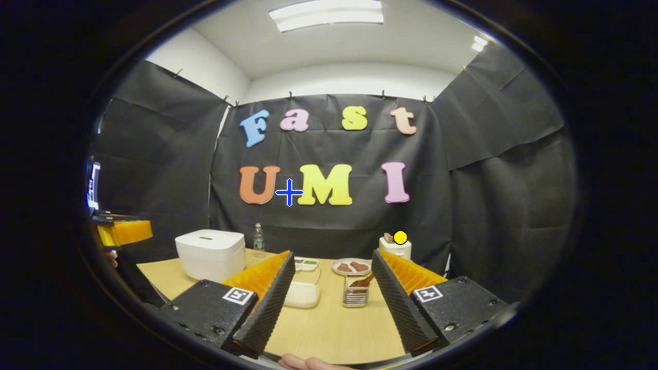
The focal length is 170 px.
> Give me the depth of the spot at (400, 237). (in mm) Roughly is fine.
Depth: 691 mm.
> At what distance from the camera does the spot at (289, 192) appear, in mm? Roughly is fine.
1073 mm from the camera.
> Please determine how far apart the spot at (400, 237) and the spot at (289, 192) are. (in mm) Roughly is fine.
744 mm or so.
